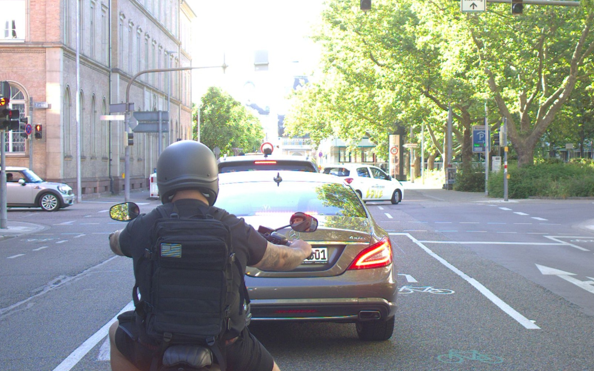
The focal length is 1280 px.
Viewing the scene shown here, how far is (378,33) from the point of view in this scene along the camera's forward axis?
2921 inches

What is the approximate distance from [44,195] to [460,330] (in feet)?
98.0

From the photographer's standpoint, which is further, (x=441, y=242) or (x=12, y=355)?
(x=441, y=242)

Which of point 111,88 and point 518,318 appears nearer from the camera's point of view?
point 518,318

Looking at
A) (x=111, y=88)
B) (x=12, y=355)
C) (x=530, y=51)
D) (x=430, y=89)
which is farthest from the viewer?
(x=430, y=89)

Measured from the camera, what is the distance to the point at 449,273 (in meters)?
17.6

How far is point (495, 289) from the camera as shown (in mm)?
15424

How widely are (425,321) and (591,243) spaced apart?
1372cm

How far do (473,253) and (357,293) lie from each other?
494 inches

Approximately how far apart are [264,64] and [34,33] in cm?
926

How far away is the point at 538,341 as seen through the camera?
431 inches

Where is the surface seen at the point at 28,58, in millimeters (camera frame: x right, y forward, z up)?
(-10174, 48443, 4793)

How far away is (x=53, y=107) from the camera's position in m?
48.4

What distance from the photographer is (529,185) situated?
55.0 metres

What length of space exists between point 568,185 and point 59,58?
21.6 metres

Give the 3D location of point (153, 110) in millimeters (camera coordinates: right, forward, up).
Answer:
(-7281, 64793, 3789)

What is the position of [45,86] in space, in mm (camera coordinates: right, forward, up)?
(-9550, 48446, 3721)

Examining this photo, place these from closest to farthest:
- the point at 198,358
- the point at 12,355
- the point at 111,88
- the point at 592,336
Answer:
the point at 198,358
the point at 12,355
the point at 592,336
the point at 111,88

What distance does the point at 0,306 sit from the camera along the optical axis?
1411 cm

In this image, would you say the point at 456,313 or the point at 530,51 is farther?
the point at 530,51

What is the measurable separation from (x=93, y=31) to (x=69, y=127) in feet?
22.9

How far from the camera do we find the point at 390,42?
75.4 m

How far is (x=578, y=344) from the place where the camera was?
35.5ft
